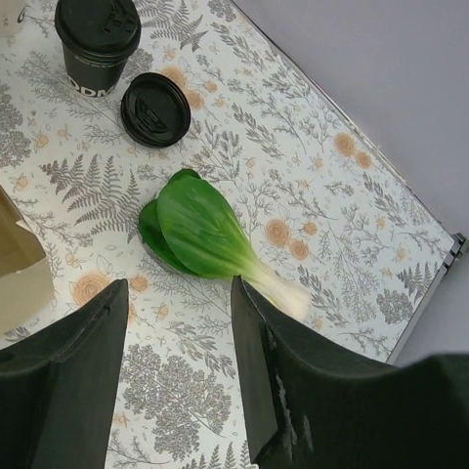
How far does the arm still need to advance before the fingertips are even with the black lid located at (155, 106) in millimetres? A rough figure will do.
Answer: 368 millimetres
How far does the arm still need to advance before the fingertips are even with the green leaf located at (203, 234) in millimetres? A rough figure will do.
Answer: 203 millimetres
How far does the arm still need to advance before the fingertips are even with the black cup located at (99, 31) in millimetres? A rough figure will do.
Answer: 335 millimetres
Looking at the image, how far left or right of the fingertips is the green leaf located at (203, 234) in millimetres? A rough figure will do.
Answer: right by 24 millimetres
Could you tell me how far to the left or right the black cup located at (99, 31) is from the fingers in millimetres? A rough figure will do.
Answer: left by 87 millimetres
Should the end effector go left or right so it's aligned with the black lid located at (155, 106)?
Answer: left
